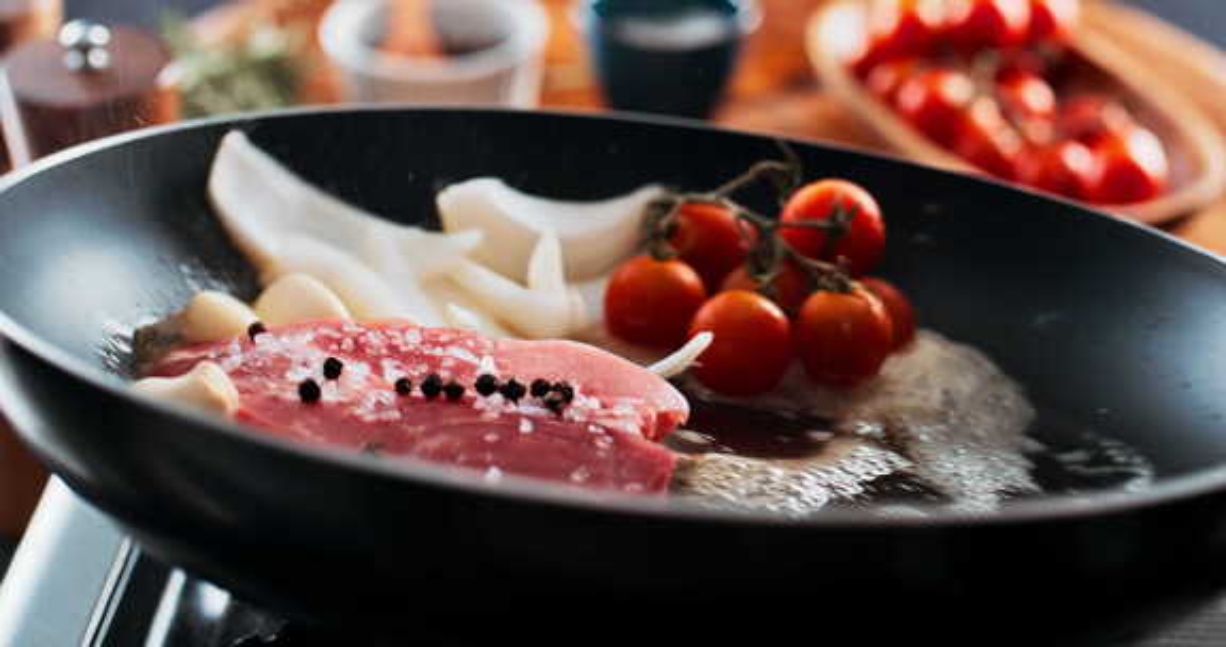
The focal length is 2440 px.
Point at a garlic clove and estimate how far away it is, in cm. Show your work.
Location: (194, 390)
Endpoints: (135, 384), (237, 394)
Size in pixels = √((237 - 135)² + (394 - 384)²) = 102 px
Physical size ≈ 2.4 cm
Depth = focal length · physical size / size in pixels = 2440 · 2.4 / 102 = 57.4 cm
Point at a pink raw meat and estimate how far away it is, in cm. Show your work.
Location: (456, 424)
Endpoints: (162, 360), (673, 428)
Size in pixels = √((673 - 162)² + (428 - 360)²) = 516 px
Physical size ≈ 12.2 cm
Depth = focal length · physical size / size in pixels = 2440 · 12.2 / 516 = 57.7 cm
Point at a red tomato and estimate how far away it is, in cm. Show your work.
Location: (743, 343)
Endpoints: (741, 290), (743, 394)
Size in pixels = √((743 - 741)² + (394 - 290)²) = 104 px
Physical size ≈ 2.8 cm
Depth = focal length · physical size / size in pixels = 2440 · 2.8 / 104 = 65.7 cm
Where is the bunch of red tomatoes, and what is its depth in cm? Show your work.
Location: (767, 290)
Endpoints: (607, 290), (901, 292)
Size in pixels = √((901 - 607)² + (292 - 290)²) = 294 px
Physical size ≈ 8.2 cm
Depth = focal length · physical size / size in pixels = 2440 · 8.2 / 294 = 68.1 cm
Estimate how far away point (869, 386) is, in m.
0.674
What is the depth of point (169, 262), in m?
0.654
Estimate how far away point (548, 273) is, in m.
0.680
